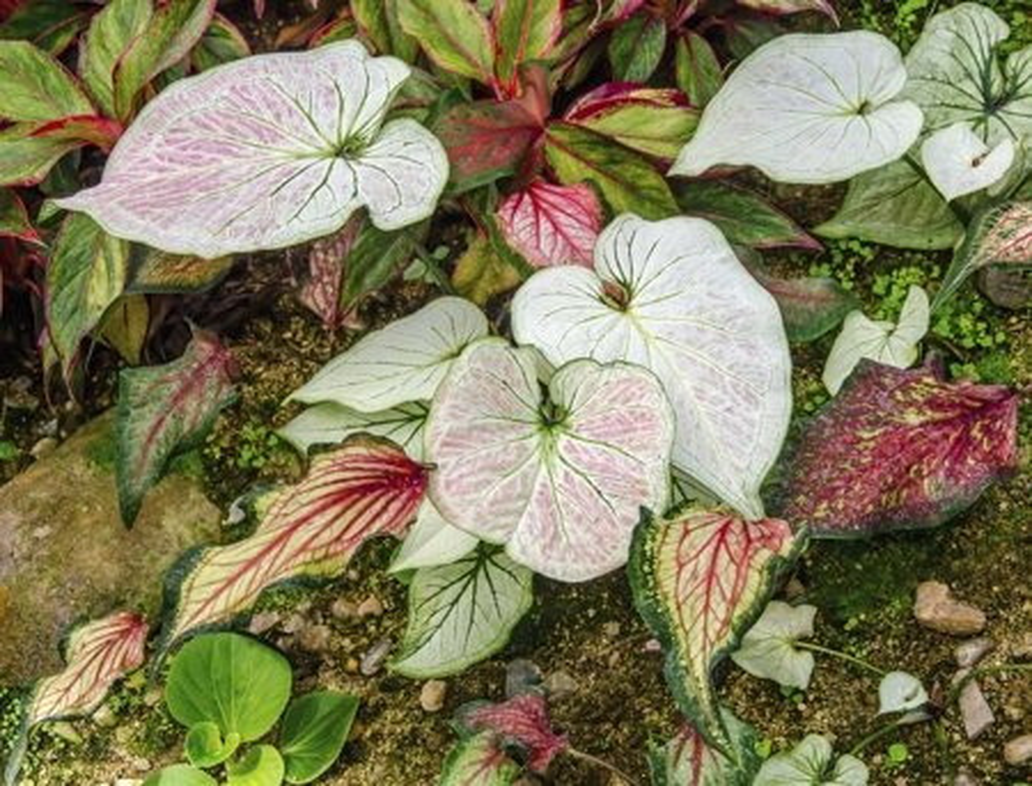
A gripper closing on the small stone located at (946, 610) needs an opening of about 2.8 centimeters.
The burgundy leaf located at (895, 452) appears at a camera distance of 100.8 centimeters.
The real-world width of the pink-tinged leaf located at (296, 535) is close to 6.0 centimeters.
